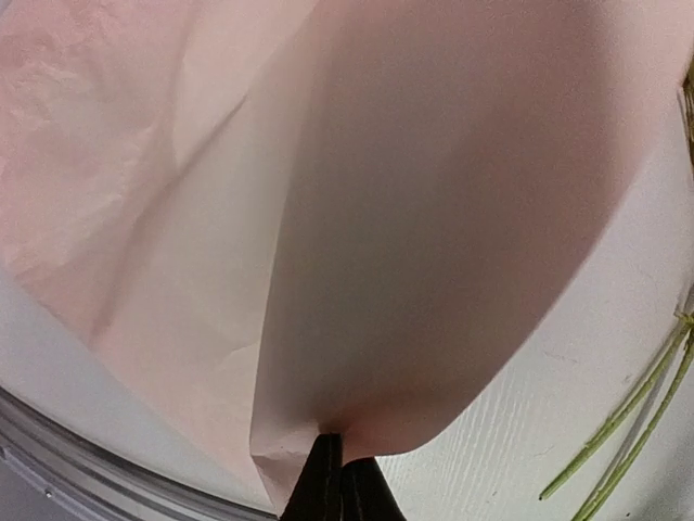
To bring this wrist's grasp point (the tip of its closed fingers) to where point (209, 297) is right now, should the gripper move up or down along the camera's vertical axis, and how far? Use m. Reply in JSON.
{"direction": "up", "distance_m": 0.030}

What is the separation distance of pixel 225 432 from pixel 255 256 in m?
0.118

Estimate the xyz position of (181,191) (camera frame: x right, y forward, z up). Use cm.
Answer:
(-9.3, 20.5, 4.1)

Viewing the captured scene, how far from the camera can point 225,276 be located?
20.5 cm

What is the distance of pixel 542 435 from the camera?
182 mm

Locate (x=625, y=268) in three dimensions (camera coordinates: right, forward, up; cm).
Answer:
(16.3, 17.0, -0.4)

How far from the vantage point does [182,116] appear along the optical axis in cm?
20.0

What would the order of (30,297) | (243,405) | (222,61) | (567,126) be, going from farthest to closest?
(30,297) → (243,405) → (222,61) → (567,126)

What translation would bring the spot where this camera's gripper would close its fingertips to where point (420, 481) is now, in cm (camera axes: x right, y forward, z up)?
(4.7, 10.2, -8.2)

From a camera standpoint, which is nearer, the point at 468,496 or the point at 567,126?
the point at 567,126

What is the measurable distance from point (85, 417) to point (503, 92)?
1.230ft

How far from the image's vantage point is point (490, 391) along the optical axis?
187 mm

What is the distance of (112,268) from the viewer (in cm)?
22.5

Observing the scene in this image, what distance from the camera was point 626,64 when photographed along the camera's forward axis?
0.525ft

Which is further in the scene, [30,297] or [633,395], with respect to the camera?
[30,297]

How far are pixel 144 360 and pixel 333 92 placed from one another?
20.6cm

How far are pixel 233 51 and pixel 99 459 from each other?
32.2 centimetres

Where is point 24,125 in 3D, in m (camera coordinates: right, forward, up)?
(-0.275, 0.231, 0.118)

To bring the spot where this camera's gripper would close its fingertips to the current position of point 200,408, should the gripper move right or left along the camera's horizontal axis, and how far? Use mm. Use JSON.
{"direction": "left", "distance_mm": 93}

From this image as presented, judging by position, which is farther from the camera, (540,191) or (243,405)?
(243,405)

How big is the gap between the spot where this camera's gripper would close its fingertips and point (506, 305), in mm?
126

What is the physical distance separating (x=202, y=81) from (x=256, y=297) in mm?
131

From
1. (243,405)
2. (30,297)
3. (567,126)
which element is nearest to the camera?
(567,126)

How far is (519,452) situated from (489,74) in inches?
8.42

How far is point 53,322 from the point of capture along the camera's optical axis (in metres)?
0.242

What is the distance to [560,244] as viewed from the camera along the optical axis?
0.578 ft

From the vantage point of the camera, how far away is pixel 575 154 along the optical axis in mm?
170
